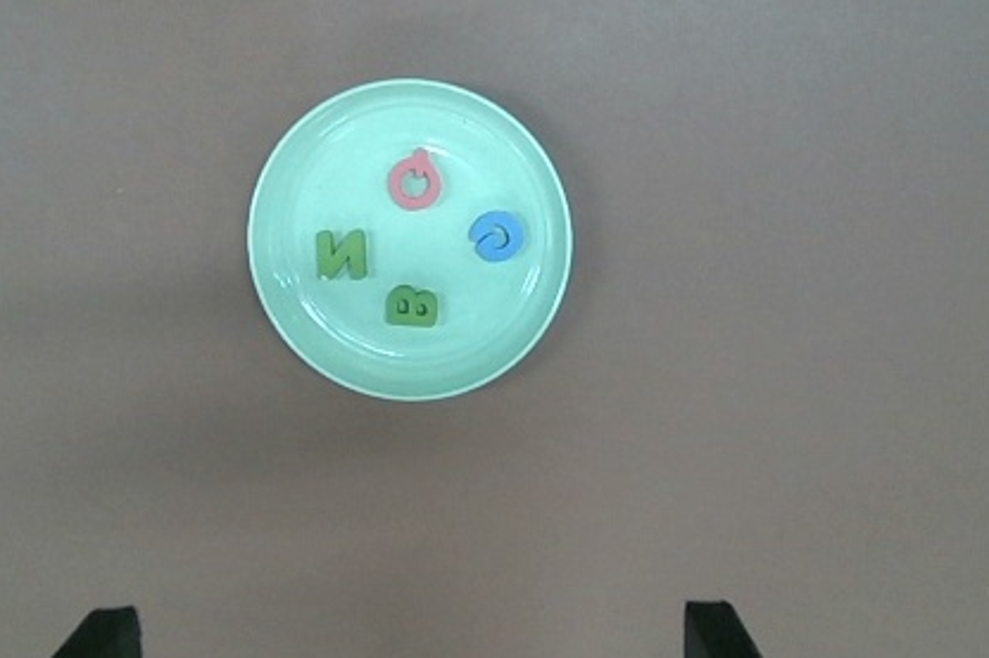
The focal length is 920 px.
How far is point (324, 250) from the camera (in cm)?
58.3
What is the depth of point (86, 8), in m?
0.569
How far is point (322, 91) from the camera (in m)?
0.573
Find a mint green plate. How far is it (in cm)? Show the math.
Position in the image: (407, 233)
Edges: (295, 125), (524, 353)
Apparent span = sqrt((524 - 295)^2 + (353 - 125)^2) = 323 px
True span ≈ 19.8 cm
Depth = focal length * true span / apparent span = 920 * 19.8 / 323 = 56.4 cm
